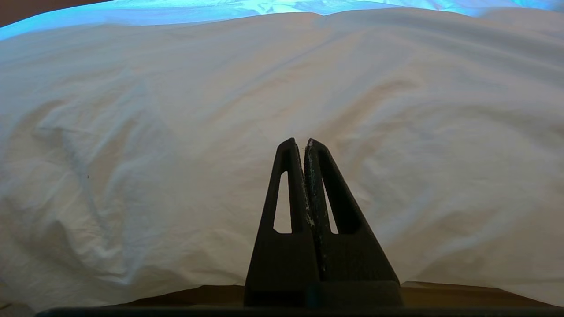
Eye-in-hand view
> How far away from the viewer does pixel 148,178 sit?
About 33.1 centimetres.
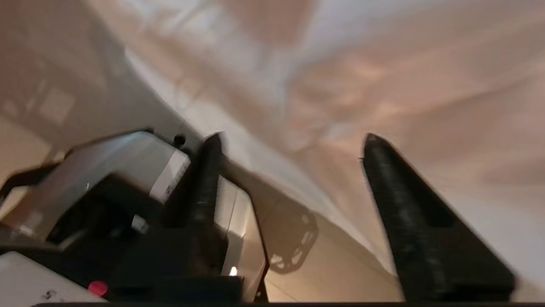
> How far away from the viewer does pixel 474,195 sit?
About 20.0 centimetres.
